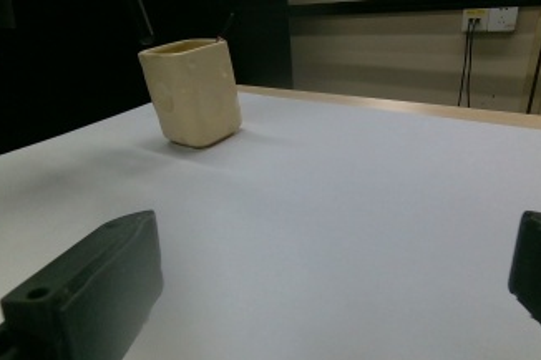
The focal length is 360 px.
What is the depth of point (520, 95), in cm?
129.8
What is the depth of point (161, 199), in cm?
33.4
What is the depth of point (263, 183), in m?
0.34
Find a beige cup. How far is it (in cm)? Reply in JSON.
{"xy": [188, 70], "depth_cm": 37.8}
